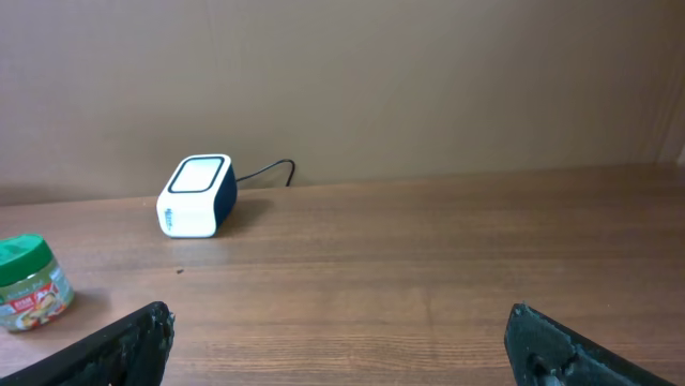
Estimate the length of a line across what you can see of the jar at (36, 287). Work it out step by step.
Real size ≈ 9.4 cm
Endpoints: (36, 235), (36, 325)
Apparent size = 325 - 235 = 90 px
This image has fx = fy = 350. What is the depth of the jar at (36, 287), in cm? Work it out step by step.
Depth = focal length * real size / apparent size = 350 * 9.4 / 90 = 36.6 cm
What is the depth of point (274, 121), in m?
0.61
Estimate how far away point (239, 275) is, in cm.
42.4
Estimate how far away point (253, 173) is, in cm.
65.0
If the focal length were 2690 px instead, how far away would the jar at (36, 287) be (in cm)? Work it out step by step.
Depth = focal length * real size / apparent size = 2690 * 9.4 / 90 = 281.0 cm
